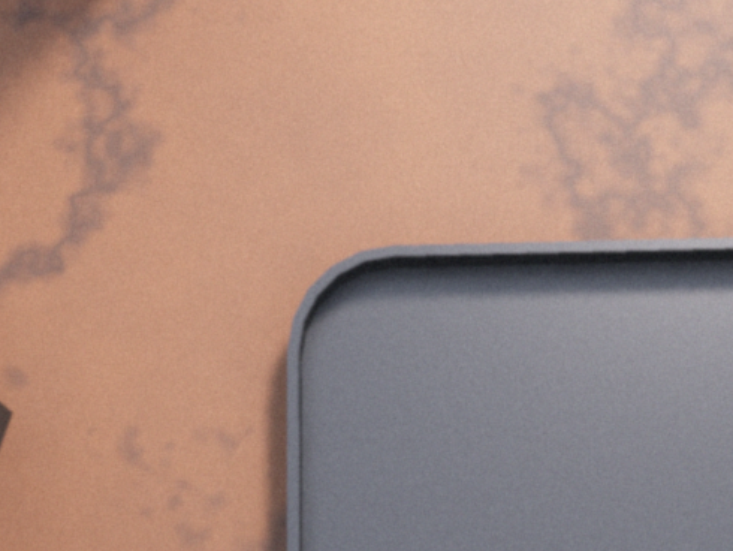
distance camera to the point at column 226, row 87	50.7 centimeters
the point at column 162, row 541 depth estimate	46.8 centimeters
viewer distance to the point at column 338, row 265	47.3 centimeters
depth of the point at column 36, row 518	47.1 centimeters
Distance (the point at column 693, row 330, the point at column 226, row 87)	16.0 centimeters
the point at column 563, row 207 camera depth	49.3 centimeters
sensor-to-point at column 313, row 506 distance	46.6 centimeters
